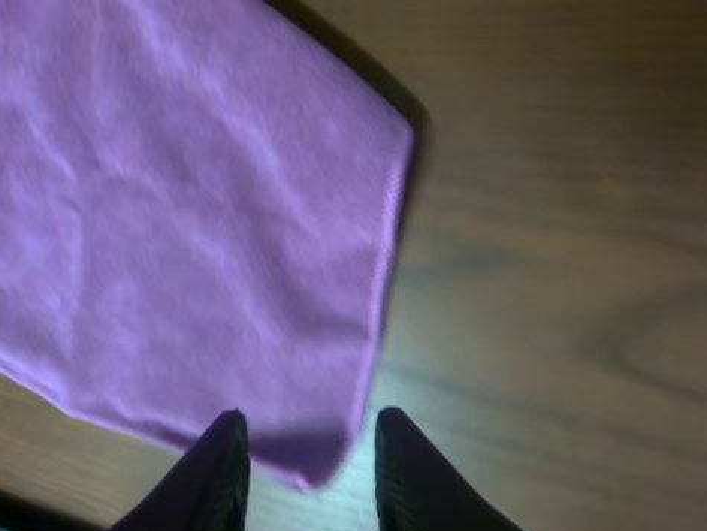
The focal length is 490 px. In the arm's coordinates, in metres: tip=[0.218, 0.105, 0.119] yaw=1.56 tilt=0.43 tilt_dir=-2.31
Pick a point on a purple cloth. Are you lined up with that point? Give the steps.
Purple cloth: at (168, 154)
Going straight down, the gripper lands at: (402, 305)
Error right in the picture ≈ -0.120 m
Error up in the picture ≈ 0.069 m
Picture right, in the arm's axes = (cos(yaw), sin(yaw)) = (cos(1.56), sin(1.56)) = (0.011, 1.000)
Picture up, in the arm's axes = (-sin(yaw), cos(yaw)) = (-1.000, 0.011)
Move = error right · picture right + error up · picture up = -0.120 · (0.011, 1.000) + 0.069 · (-1.000, 0.011) = (-0.070, -0.119) m
Target = tip + move = (0.218, 0.105) + (-0.070, -0.119) = (0.148, -0.014) m
Distance to move = √((-0.070)² + (-0.119)²) = 0.138 m
Lined up (within 0.02 m)? 0.138 ≥ 0.02, so no
